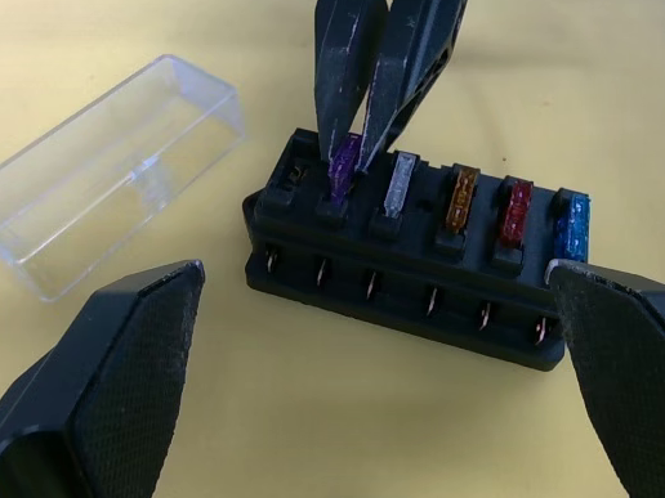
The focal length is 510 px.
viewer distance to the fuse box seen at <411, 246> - 13.5 centimetres
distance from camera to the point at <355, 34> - 13.1 centimetres
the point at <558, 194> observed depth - 14.1 centimetres
